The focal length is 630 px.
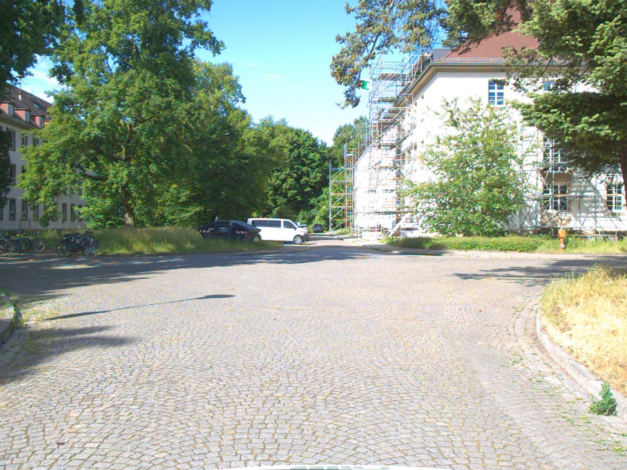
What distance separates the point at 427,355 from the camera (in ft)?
24.2

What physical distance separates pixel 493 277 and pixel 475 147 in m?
21.6

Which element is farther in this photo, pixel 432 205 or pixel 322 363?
pixel 432 205

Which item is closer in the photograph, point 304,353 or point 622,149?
point 304,353

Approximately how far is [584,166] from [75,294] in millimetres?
11677

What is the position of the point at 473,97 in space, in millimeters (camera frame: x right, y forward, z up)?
(10254, 40475, 8366)

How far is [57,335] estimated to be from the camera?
8987 millimetres

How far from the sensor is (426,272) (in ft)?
61.7

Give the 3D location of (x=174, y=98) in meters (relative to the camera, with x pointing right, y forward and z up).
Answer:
(-11.23, 51.04, 10.53)

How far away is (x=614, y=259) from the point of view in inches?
611

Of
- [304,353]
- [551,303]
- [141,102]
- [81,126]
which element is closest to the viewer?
[304,353]

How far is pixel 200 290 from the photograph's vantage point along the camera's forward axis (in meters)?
14.0

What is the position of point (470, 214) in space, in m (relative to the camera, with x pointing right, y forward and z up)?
(9.18, 37.13, 1.17)

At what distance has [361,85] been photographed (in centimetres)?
1533

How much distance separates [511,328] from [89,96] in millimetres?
46765

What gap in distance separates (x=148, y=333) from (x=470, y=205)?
1381 inches

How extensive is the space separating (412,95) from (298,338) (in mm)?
47808

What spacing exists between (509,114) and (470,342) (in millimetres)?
39367

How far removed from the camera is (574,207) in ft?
147

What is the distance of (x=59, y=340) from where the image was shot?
8621 millimetres

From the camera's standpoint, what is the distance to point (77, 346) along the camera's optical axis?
803 cm

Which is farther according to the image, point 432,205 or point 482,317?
point 432,205

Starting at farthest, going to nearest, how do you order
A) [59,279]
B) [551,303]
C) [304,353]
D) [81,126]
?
[81,126] → [59,279] → [551,303] → [304,353]
